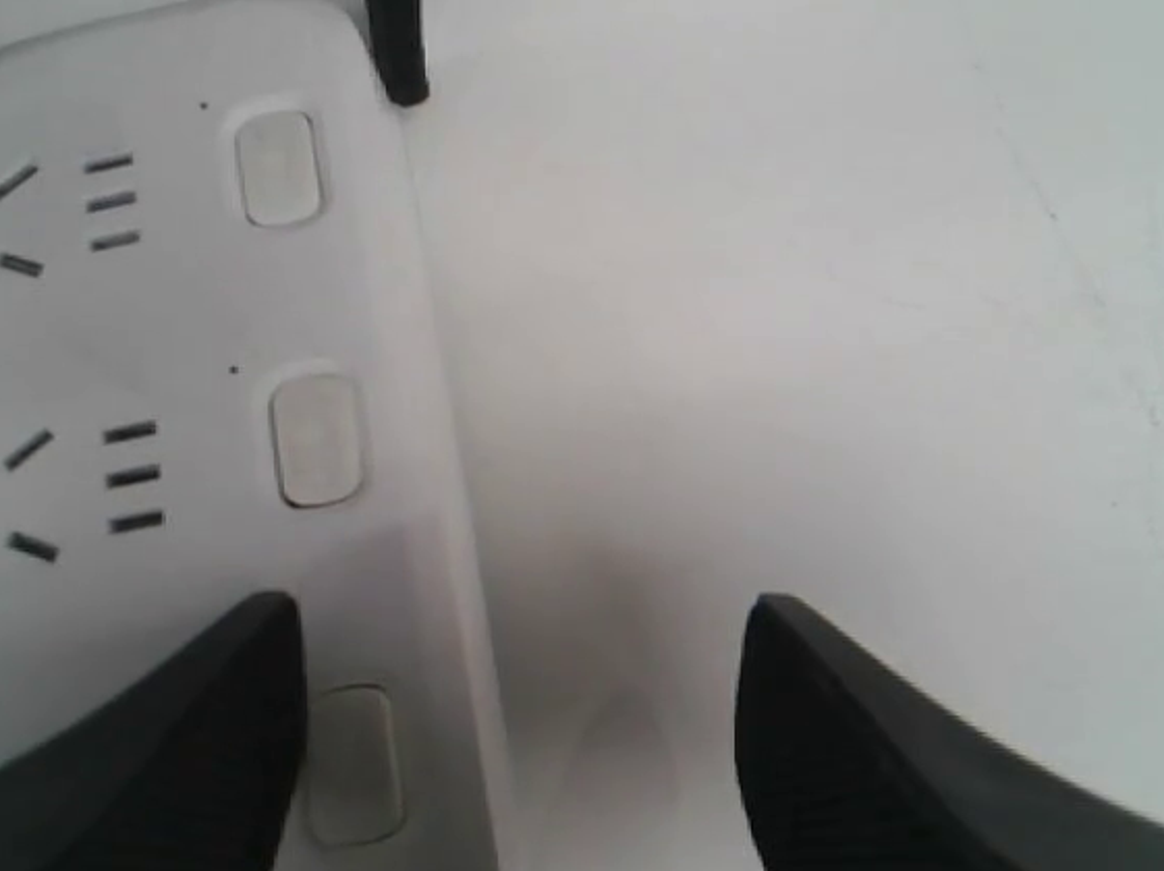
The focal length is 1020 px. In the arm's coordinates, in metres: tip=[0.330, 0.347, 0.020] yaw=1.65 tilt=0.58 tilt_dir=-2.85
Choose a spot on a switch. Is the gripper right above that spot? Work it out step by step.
Switch: at (349, 764)
Going straight down, the gripper lands at: (542, 706)
Gap right in the image: about -0.021 m
Gap up in the image: about -0.006 m
Image right, in the arm's axes = (cos(yaw), sin(yaw)) = (cos(1.65), sin(1.65)) = (-0.079, 0.997)
Image up, in the arm's axes = (-sin(yaw), cos(yaw)) = (-0.997, -0.079)
Move = gap right * image right + gap up * image up = -0.021 * (-0.079, 0.997) + (-0.006) * (-0.997, -0.079) = (0.008, -0.020) m
Target = tip + move = (0.330, 0.347) + (0.008, -0.020) = (0.338, 0.327) m
Distance to move = sqrt(0.008^2 + (-0.020)^2) = 0.022 m
Lined up (within 0.02 m)? 0.022 >= 0.02, so no
